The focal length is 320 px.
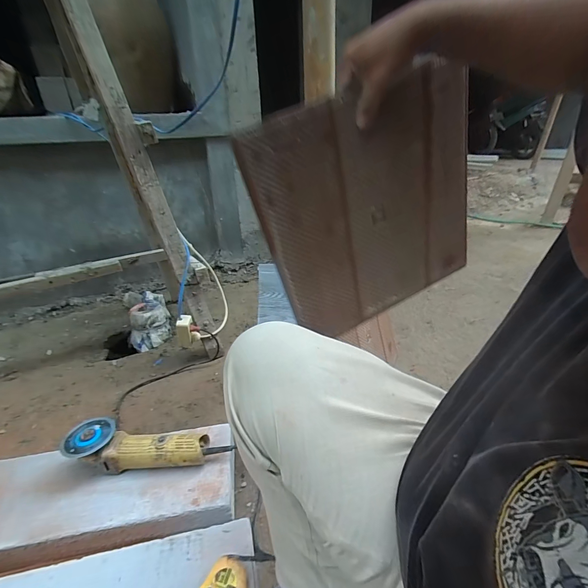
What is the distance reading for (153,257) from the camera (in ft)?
3.895

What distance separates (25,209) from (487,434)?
5.804 feet

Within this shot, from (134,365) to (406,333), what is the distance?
3.400 feet

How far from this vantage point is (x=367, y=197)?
20.29 inches

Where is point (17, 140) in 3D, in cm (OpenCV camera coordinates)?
(-109.6, -60.6, 125.6)

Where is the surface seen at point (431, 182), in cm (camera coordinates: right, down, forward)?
(24.4, -19.6, 56.1)

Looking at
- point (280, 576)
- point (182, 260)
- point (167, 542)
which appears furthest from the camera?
point (182, 260)

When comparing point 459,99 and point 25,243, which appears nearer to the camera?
point 459,99

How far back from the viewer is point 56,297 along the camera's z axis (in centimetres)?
156.0

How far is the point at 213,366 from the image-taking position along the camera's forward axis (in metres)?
1.125

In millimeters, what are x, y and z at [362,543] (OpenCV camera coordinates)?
(68, 249, 316)

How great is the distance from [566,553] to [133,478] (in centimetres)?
75.9

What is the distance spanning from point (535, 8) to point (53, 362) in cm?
158.4

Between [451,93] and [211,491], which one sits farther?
[211,491]

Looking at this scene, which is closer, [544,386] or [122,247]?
[544,386]

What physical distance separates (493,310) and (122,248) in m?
1.788

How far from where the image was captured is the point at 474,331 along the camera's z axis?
1.243 metres

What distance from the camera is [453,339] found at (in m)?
1.200

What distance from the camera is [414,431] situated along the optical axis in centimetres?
35.1

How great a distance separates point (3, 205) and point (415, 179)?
161.2cm

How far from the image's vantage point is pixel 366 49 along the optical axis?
40.8 centimetres

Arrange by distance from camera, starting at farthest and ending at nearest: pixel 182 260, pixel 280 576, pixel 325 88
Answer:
pixel 182 260 > pixel 325 88 > pixel 280 576

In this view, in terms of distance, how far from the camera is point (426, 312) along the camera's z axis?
139.0 cm
